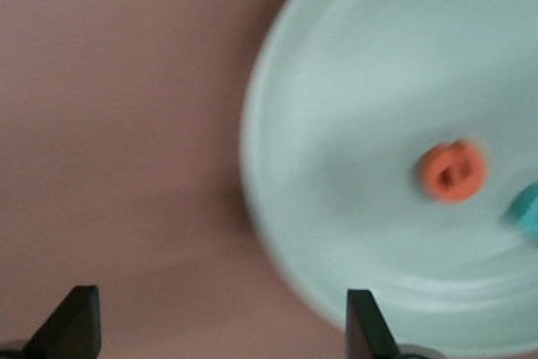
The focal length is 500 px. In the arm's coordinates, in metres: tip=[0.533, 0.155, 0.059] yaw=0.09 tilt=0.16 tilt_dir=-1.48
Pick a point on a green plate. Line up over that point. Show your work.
Green plate: pixel (487, 12)
Spot straight below the gripper: (233, 218)
Gap right in the picture ≈ 0.103 m
Gap up in the picture ≈ 0.091 m
Picture right, in the arm's axes = (cos(yaw), sin(yaw)) = (cos(0.09), sin(0.09)) = (0.996, 0.090)
Picture up, in the arm's axes = (-sin(yaw), cos(yaw)) = (-0.090, 0.996)
Move = gap right * picture right + gap up * picture up = 0.103 * (0.996, 0.090) + 0.091 * (-0.090, 0.996) = (0.094, 0.100) m
Goal = tip + move = (0.533, 0.155) + (0.094, 0.100) = (0.627, 0.255) m
Distance to move = sqrt(0.094^2 + 0.100^2) = 0.137 m
Already lined up (within 0.02 m)? 0.137 >= 0.02, so no
